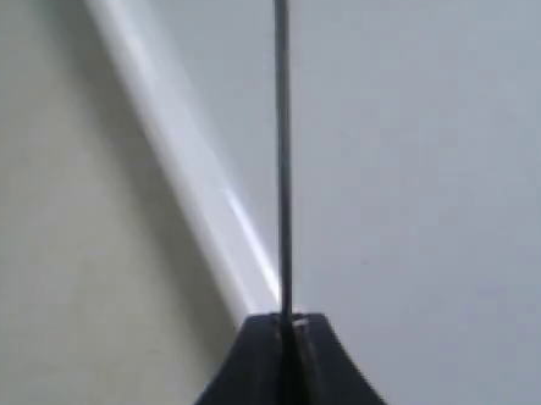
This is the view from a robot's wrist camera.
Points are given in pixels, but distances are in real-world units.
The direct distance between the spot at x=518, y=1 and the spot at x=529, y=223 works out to 0.072 meters.
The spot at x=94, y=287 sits 0.199 meters from the camera.
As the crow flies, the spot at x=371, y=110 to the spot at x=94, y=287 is 0.107 meters.
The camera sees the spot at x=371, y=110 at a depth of 0.194 meters.
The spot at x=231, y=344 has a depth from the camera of 0.189 meters.
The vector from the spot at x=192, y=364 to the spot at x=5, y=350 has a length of 0.063 meters.
